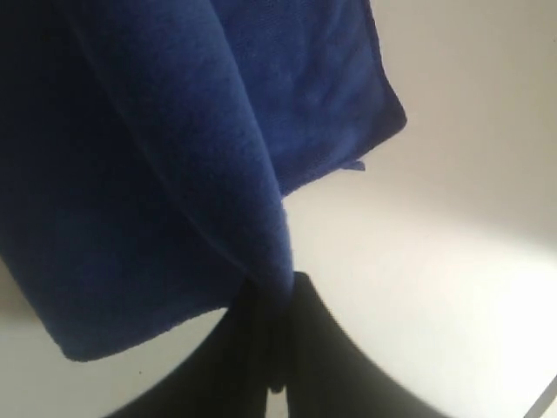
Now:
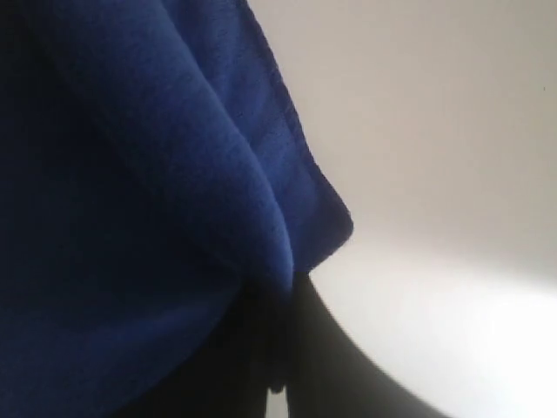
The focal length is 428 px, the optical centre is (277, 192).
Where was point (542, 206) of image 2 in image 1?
[537, 127]
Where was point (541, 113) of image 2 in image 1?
[545, 54]
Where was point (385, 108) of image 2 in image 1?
[443, 25]
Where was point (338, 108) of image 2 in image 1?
[415, 18]
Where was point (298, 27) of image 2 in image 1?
out of view
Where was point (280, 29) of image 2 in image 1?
out of view
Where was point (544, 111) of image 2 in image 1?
[548, 52]
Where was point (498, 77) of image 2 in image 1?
[518, 18]
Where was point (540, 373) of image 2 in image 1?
[518, 256]
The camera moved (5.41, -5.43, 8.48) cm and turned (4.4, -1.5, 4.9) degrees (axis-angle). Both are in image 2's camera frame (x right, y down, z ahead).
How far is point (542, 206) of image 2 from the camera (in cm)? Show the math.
In image 1: (537, 127)
Lens distortion: small
With the camera's turn undone = (537, 127) rotated by (-4.4, 1.5, -4.9) degrees = (544, 137)
Disparity in y = 137 - 206 = -69 px
Pixels from centre = 137 - 192 = -55 px
Depth = (focal length * move down - pixels from centre * move ahead) / disparity = (428 * (-5.43) - (-55) * 8.48) / (-69) = (-2324.04 - (-466.4)) / (-69) = -1857.64 / (-69) = 26.9 cm
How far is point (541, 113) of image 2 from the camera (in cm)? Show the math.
In image 1: (545, 54)
Lens distortion: small
With the camera's turn undone = (545, 54) rotated by (-4.4, 1.5, -4.9) degrees = (543, 65)
Disparity in y = 65 - 113 = -48 px
Pixels from centre = 65 - 192 = -127 px
Depth = (focal length * move down - pixels from centre * move ahead) / disparity = (428 * (-5.43) - (-127) * 8.48) / (-48) = (-2324.04 - (-1076.96)) / (-48) = -1247.08 / (-48) = 26.0 cm
